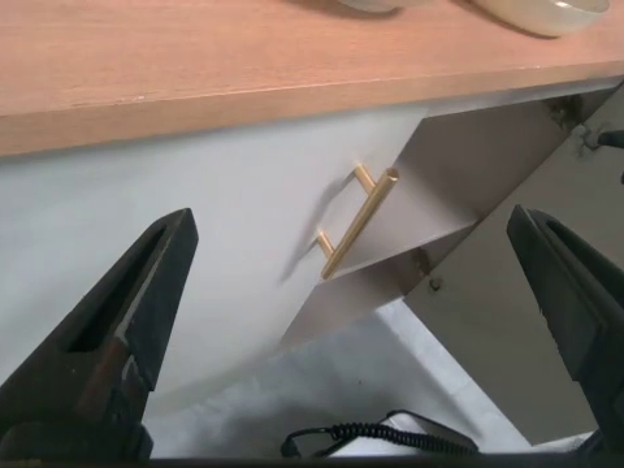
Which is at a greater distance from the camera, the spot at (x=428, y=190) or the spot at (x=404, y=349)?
It's the spot at (x=404, y=349).
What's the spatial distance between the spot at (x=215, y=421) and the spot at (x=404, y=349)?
approx 42.5 cm
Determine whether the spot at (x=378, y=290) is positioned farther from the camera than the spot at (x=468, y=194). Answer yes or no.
yes
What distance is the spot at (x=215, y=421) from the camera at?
Around 74.9 cm.
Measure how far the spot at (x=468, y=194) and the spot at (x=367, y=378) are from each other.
It comes to 42.4 cm.
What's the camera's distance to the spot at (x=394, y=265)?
It's 94.2 cm away.
